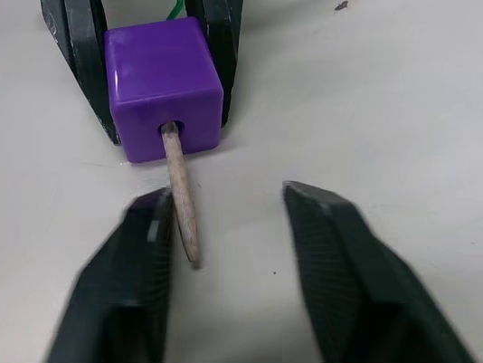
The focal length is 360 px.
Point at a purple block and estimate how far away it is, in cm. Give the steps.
Position in the image: (162, 74)
Endpoints: (109, 98), (219, 81)
Span in pixels = sqrt((219 - 109)^2 + (98 - 81)^2) = 111 px
Physical span: about 3.0 cm
Distance = focal length * physical span / span in pixels = 360 * 3.0 / 111 = 9.7 cm
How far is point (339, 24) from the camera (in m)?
0.14
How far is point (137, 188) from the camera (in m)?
0.11
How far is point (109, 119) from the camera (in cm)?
10.6
